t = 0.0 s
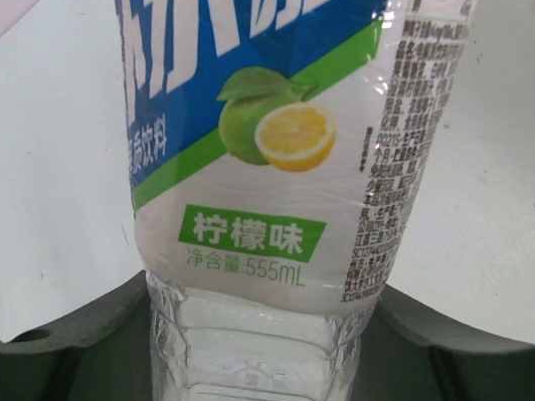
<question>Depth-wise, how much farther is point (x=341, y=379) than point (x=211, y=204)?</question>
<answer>2.0 centimeters</answer>
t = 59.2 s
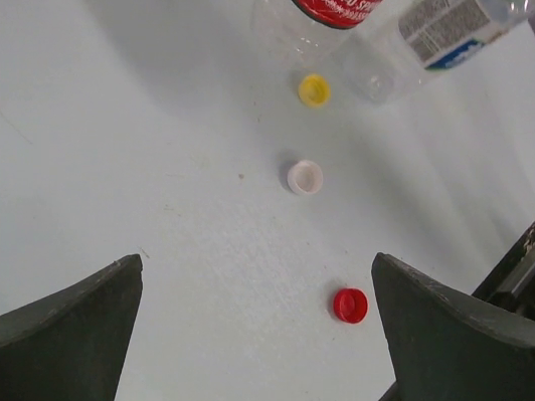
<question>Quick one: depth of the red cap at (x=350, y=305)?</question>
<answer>36.8 centimeters</answer>
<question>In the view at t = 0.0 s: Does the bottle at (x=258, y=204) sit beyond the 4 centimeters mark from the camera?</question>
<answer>yes</answer>
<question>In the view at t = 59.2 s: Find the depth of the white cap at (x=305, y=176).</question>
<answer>36.7 centimeters</answer>
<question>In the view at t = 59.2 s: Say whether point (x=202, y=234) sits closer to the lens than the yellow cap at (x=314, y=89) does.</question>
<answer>yes</answer>
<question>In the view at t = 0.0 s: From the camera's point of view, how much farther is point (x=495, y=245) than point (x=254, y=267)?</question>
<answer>21.2 centimeters</answer>
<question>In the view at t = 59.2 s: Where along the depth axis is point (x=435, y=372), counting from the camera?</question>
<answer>10.0 centimeters</answer>
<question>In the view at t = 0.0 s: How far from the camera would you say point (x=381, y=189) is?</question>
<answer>7.3 centimeters</answer>
